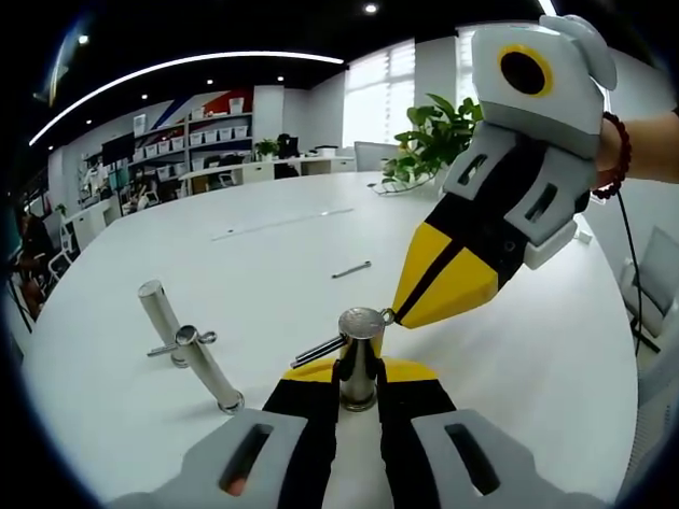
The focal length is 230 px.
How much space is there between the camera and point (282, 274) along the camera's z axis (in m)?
0.246

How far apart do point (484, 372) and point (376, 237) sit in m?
0.251

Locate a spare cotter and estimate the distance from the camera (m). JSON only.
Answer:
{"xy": [350, 269], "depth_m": 0.252}

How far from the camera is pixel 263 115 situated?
4.354 meters

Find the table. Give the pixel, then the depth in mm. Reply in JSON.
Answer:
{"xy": [512, 353], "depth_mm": 131}

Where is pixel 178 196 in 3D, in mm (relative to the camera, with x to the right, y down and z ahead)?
(-3372, -1214, 3778)

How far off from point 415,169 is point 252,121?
4979 millimetres

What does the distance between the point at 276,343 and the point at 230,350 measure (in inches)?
1.47

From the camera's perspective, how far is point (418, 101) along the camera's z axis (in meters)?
2.394

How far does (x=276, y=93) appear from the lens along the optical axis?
4.294 meters

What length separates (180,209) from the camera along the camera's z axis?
1.878ft

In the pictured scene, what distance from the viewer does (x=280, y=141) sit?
10.796 ft

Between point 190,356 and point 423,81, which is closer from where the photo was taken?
point 190,356

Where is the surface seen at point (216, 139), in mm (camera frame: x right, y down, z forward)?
(-2653, -2438, 3887)

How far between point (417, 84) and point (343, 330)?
3.354 metres

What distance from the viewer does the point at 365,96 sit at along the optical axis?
335.9cm

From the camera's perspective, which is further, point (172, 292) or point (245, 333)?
point (172, 292)

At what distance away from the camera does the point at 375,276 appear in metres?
0.244

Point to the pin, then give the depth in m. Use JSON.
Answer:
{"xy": [360, 357], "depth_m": 0.092}

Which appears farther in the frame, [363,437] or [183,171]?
[183,171]
